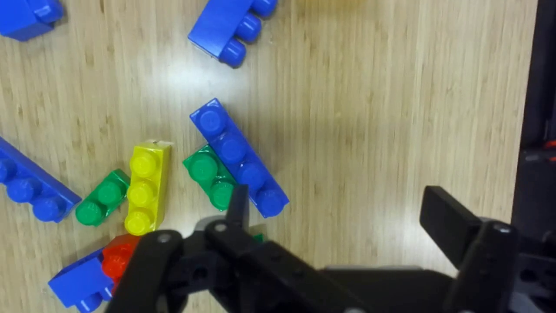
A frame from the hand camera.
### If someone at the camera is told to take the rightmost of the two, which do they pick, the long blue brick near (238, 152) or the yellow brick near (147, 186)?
The long blue brick

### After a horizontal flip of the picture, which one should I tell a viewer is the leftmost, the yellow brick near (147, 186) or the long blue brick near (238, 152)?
The long blue brick

